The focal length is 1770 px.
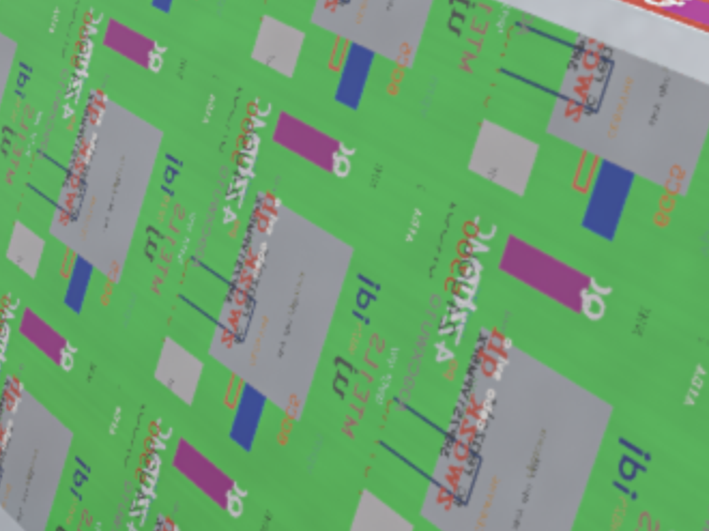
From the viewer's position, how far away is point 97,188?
50.5 centimetres

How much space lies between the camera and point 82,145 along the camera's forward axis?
0.51 metres

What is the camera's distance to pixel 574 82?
14.48 inches

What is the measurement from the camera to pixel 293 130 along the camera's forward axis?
1.441 feet

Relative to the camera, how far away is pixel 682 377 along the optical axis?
0.34 meters

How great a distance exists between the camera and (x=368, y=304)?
41.2 centimetres

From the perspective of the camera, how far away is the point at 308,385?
42.6 centimetres

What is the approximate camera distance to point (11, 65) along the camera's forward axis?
549 mm
